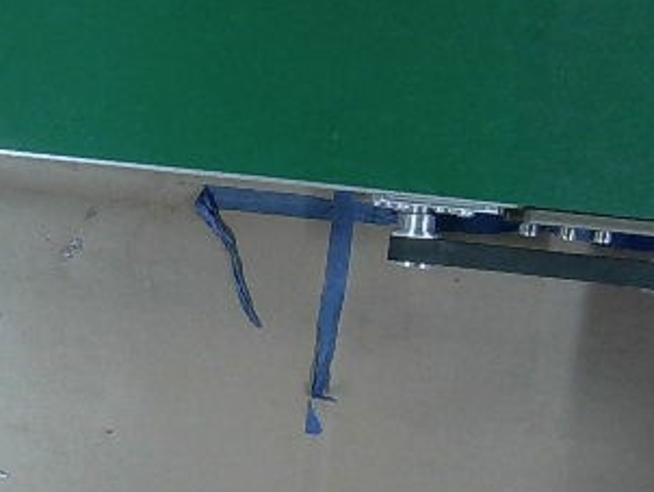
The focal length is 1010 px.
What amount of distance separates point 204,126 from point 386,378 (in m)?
0.151

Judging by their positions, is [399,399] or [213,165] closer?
[213,165]

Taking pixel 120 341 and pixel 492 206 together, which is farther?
pixel 120 341

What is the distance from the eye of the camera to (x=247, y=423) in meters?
0.450

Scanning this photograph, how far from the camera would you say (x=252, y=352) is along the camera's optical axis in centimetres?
44.9

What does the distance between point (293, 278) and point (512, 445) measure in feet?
0.413

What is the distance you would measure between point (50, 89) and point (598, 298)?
0.256 metres

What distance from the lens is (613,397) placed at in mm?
468

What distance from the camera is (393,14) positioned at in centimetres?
38.0

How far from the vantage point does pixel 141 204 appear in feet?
1.444

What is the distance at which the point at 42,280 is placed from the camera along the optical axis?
437 millimetres

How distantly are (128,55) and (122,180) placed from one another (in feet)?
0.273

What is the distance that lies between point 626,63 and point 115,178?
211 mm

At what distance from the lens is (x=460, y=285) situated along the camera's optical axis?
18.03 inches

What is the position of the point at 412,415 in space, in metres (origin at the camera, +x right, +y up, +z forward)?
(0.039, -0.077, 0.458)

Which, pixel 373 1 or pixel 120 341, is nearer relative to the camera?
pixel 373 1

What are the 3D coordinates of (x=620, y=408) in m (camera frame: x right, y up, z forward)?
(0.133, -0.074, 0.469)

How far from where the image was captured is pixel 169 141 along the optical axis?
371 millimetres

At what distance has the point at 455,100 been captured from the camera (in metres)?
0.383

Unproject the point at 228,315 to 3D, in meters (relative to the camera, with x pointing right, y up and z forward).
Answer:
(-0.044, -0.031, 0.447)

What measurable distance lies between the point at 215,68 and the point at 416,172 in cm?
8.4
